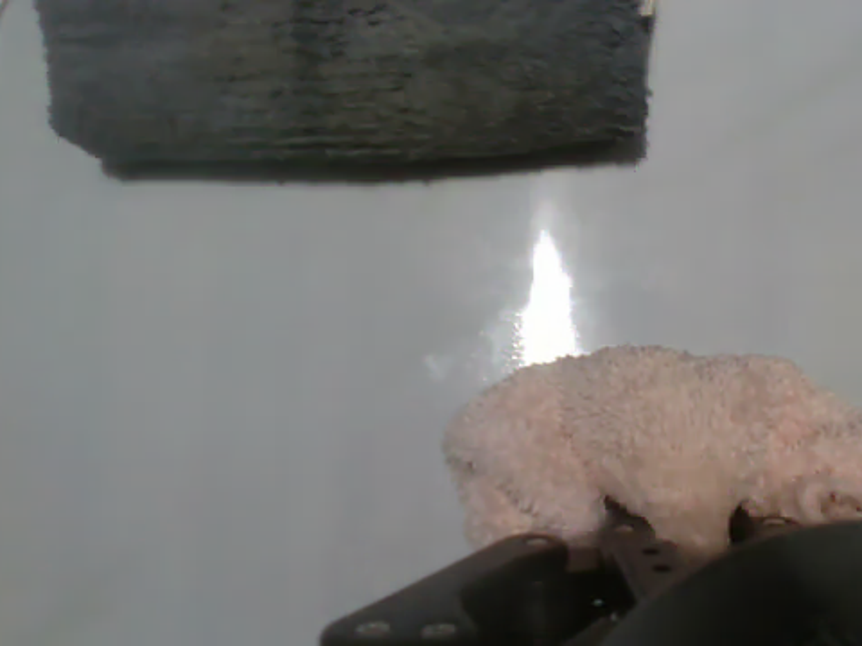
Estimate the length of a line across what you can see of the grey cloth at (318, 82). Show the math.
Real size ≈ 18.5 cm
Endpoints: (49, 82), (645, 82)
Apparent size = 645 - 49 = 596 px
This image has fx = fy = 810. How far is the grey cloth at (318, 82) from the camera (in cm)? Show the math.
Depth = focal length · real size / apparent size = 810 · 18.5 / 596 = 25.1 cm
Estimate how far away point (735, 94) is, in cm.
28.0
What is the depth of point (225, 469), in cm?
26.3
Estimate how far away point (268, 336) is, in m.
0.271
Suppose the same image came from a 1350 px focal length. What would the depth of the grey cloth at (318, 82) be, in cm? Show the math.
Depth = focal length · real size / apparent size = 1350 · 18.5 / 596 = 41.9 cm
